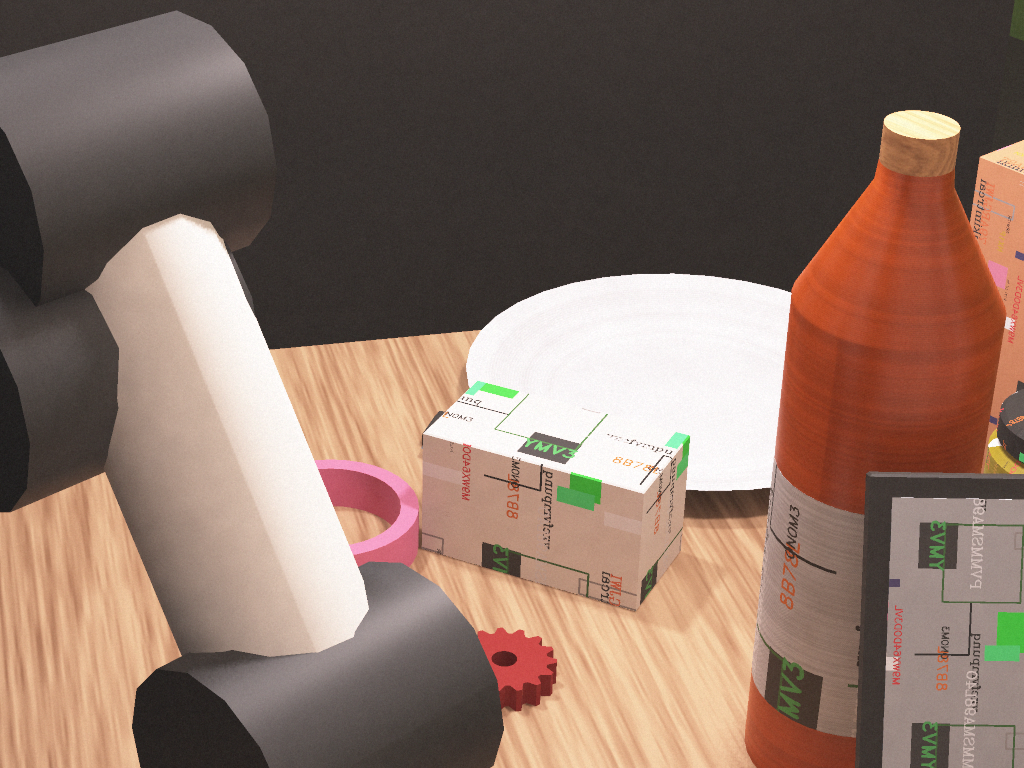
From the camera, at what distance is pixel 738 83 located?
162.6cm

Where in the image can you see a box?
[554,493]

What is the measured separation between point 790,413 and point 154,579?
12.52 inches

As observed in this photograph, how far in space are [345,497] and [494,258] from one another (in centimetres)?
52.8

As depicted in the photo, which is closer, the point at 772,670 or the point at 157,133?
the point at 157,133

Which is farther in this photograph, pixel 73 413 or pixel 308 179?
pixel 308 179

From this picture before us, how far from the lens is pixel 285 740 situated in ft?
2.06

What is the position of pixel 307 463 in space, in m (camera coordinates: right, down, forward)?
(-0.065, 0.025, 0.668)

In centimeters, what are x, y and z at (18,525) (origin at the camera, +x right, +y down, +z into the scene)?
(-26.3, 7.6, 112.6)

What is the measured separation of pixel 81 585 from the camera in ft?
3.54

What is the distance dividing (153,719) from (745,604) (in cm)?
47.7

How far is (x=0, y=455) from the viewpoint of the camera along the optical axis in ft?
2.11

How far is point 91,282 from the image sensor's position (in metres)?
0.64

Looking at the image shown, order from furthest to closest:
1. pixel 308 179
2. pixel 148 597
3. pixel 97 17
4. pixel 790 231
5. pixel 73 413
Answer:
pixel 790 231 > pixel 308 179 > pixel 97 17 > pixel 148 597 > pixel 73 413

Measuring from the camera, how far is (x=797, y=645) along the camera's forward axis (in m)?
0.92

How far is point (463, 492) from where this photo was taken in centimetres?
108.7

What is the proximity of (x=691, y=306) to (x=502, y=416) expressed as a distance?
0.28m

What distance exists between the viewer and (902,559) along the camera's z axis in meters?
0.82
